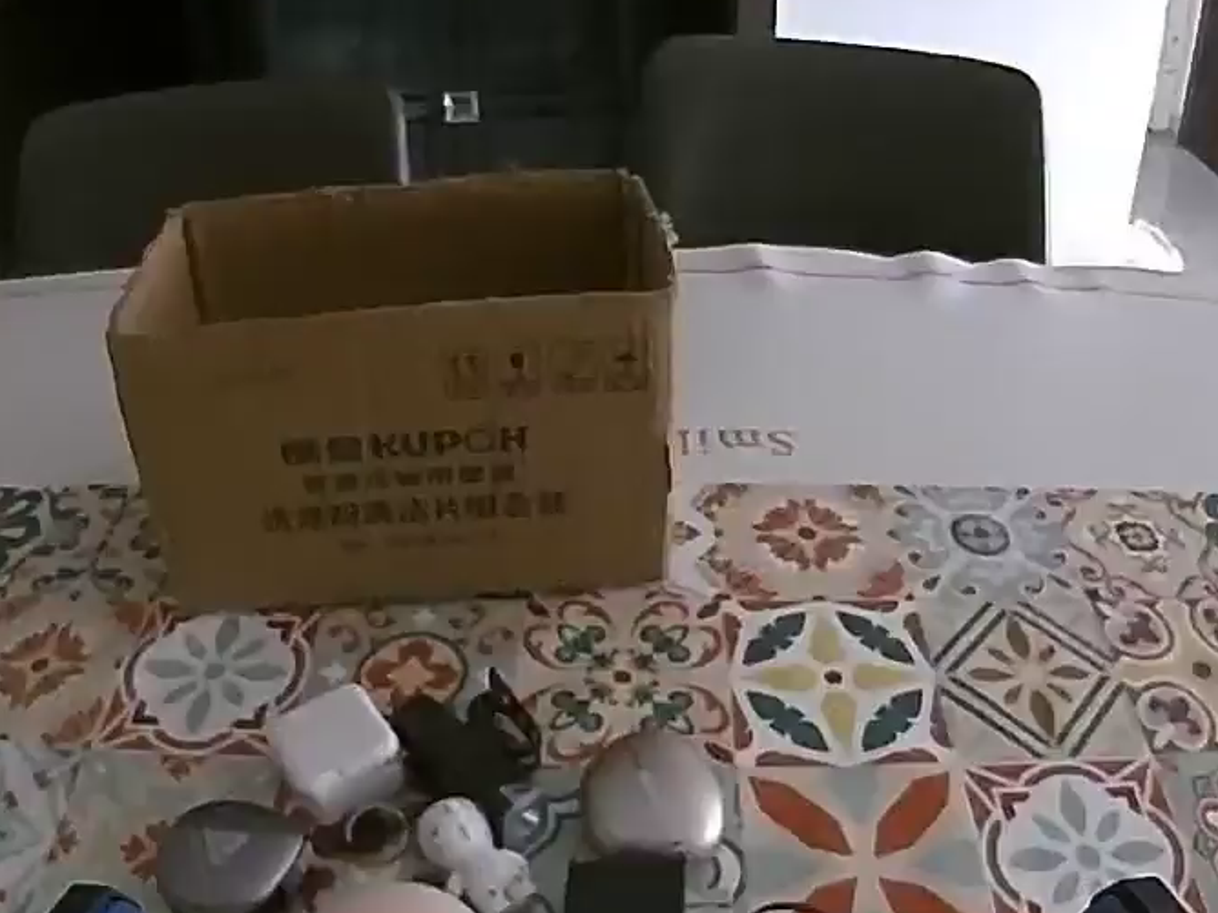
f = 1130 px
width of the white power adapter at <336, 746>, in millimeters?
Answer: 46
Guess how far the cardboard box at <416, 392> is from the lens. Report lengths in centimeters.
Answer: 44.6
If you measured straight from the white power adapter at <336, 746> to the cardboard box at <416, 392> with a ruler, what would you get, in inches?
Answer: 5.7
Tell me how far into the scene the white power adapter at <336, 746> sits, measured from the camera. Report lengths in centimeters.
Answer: 41.8
